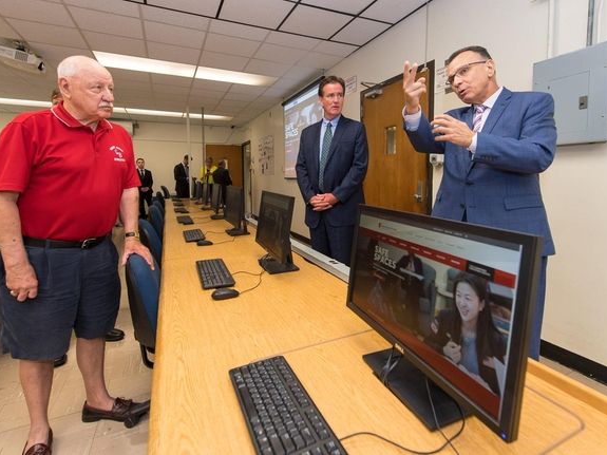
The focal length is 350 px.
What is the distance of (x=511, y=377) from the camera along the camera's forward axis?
1.63 feet

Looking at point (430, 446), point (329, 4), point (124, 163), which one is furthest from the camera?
point (329, 4)

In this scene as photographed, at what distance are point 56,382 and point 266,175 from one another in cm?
625

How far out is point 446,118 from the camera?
115 centimetres

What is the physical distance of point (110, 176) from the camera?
1.53 m

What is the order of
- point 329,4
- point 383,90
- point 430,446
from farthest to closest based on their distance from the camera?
point 383,90, point 329,4, point 430,446

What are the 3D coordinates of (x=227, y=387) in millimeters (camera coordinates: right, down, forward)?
(-171, 365, 814)

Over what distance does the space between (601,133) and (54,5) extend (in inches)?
170

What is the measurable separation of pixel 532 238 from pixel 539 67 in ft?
7.14

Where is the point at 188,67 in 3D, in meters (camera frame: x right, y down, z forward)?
(-1.61, -2.26, 5.07)

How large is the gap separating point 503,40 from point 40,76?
6.19 m

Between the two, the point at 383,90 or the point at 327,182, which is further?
the point at 383,90

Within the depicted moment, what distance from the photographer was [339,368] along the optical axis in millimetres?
876

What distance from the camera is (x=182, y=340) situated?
1055mm

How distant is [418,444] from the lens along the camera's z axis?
24.7 inches

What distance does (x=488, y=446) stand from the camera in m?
0.62

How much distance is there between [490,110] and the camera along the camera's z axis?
1.34 meters

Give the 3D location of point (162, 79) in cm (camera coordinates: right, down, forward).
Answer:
(-219, -230, 562)

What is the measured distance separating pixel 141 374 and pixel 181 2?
3.02 metres

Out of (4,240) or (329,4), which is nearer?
(4,240)

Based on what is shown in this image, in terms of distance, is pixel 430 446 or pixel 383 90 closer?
pixel 430 446

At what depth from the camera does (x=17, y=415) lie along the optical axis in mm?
1858

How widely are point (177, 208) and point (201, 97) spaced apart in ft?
8.33
